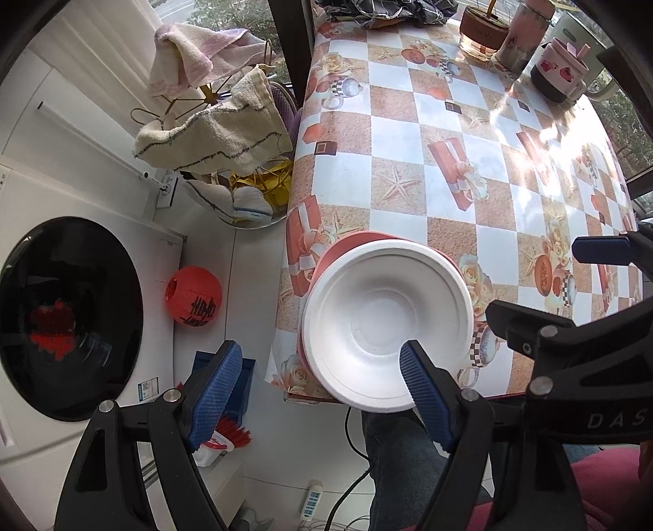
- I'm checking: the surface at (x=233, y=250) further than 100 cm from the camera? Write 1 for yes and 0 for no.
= 0
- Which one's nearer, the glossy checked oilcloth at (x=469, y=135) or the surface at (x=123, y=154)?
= glossy checked oilcloth at (x=469, y=135)
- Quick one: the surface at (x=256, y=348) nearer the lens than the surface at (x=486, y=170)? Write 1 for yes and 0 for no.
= 0
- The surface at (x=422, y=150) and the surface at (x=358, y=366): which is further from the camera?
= surface at (x=422, y=150)
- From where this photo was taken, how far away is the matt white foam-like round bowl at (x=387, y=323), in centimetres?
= 21.5
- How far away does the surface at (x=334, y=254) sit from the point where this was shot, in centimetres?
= 20.9
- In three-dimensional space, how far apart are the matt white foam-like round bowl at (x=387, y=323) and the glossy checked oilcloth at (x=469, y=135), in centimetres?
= 26.5
